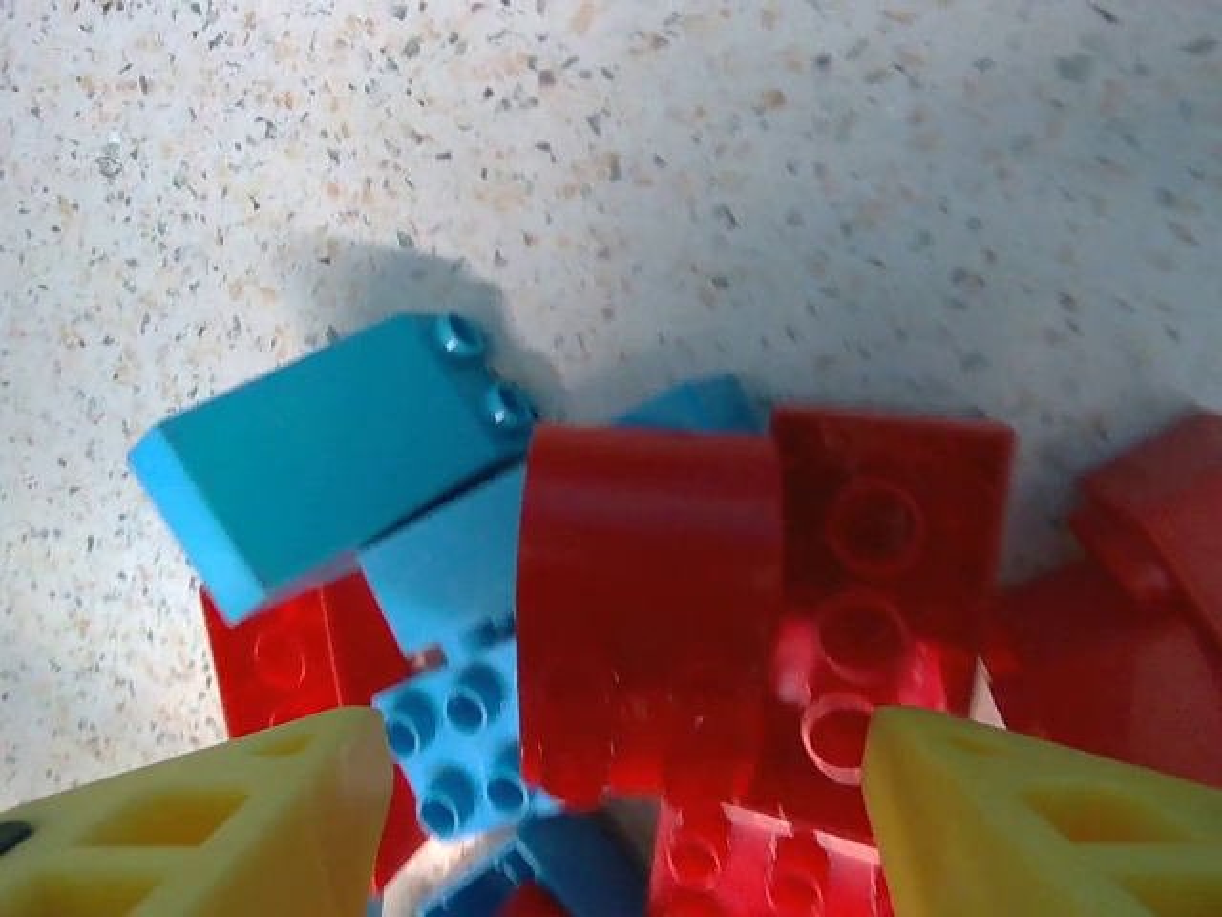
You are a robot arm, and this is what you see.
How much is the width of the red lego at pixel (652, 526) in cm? Around 3.1 cm
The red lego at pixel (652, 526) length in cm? Around 4.8 cm
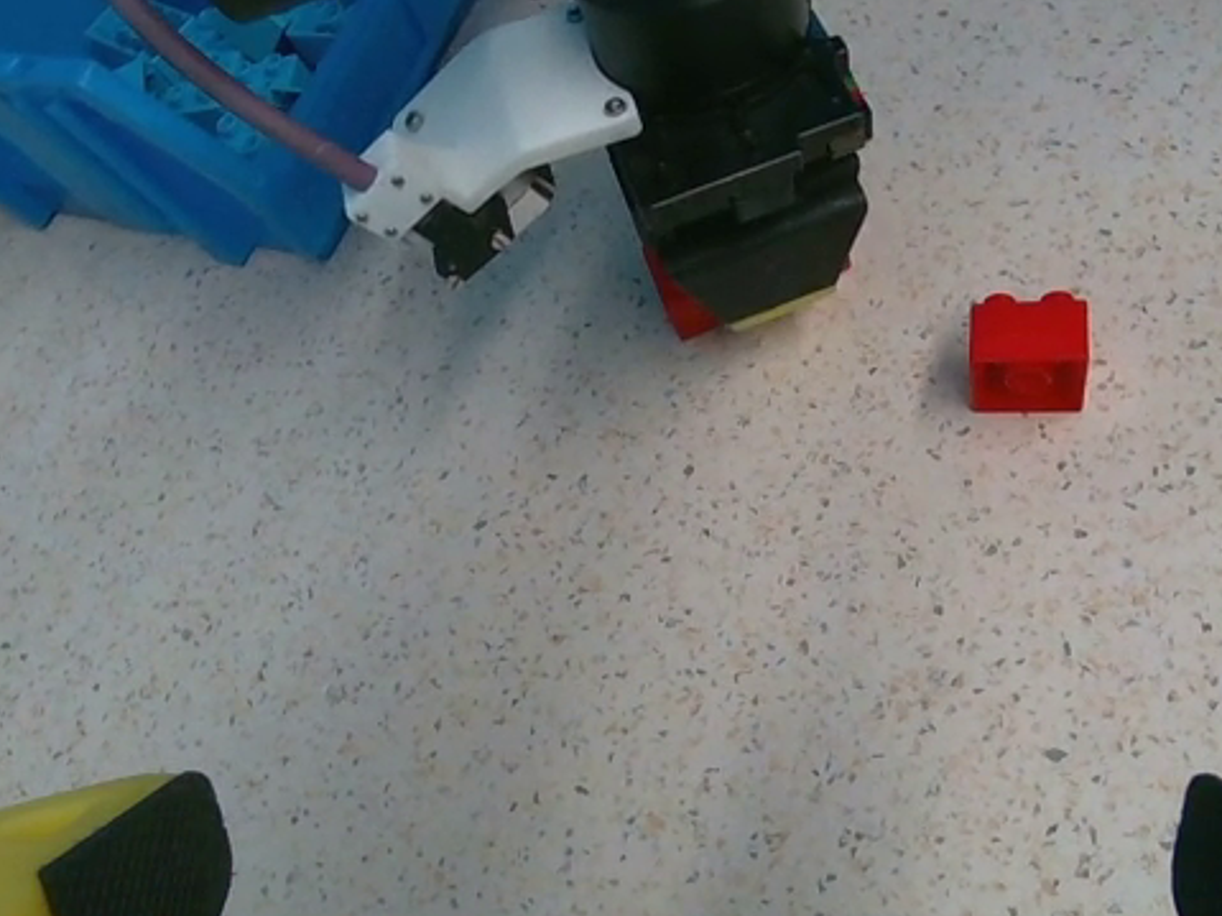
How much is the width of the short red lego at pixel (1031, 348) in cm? Around 3.1 cm
